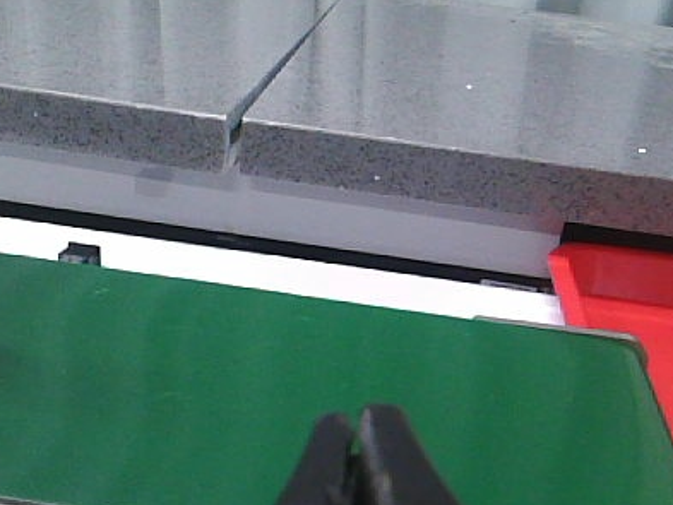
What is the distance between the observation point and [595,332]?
38.2 centimetres

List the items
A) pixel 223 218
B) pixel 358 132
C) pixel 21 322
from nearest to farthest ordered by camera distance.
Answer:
pixel 21 322 < pixel 358 132 < pixel 223 218

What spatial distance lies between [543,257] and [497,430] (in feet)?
0.877

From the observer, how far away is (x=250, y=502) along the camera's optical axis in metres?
0.267

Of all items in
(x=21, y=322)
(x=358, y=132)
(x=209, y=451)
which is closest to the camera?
(x=209, y=451)

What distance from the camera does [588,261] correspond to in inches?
21.64

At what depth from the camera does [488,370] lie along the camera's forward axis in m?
0.347

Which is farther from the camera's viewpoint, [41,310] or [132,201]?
[132,201]

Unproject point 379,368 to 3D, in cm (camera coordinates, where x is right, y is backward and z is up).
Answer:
(1.7, -33.9, -4.7)

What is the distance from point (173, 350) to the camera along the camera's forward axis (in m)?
0.337

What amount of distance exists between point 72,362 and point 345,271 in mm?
263

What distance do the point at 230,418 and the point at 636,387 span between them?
16.9 centimetres

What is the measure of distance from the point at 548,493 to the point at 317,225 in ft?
1.021

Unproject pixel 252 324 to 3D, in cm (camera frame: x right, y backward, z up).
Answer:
(-3.6, -35.9, -3.1)

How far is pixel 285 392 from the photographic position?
12.57 inches

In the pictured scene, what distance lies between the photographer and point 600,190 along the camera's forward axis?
0.519m

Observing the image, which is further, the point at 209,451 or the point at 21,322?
the point at 21,322

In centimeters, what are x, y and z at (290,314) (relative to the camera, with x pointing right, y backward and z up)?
(-2.0, -36.9, -2.7)

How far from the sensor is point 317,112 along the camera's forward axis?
558 millimetres

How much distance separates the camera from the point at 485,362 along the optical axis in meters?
0.352

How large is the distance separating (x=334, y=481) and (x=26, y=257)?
1.086 feet

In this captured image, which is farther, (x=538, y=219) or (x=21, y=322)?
(x=538, y=219)

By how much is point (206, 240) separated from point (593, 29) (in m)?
0.598
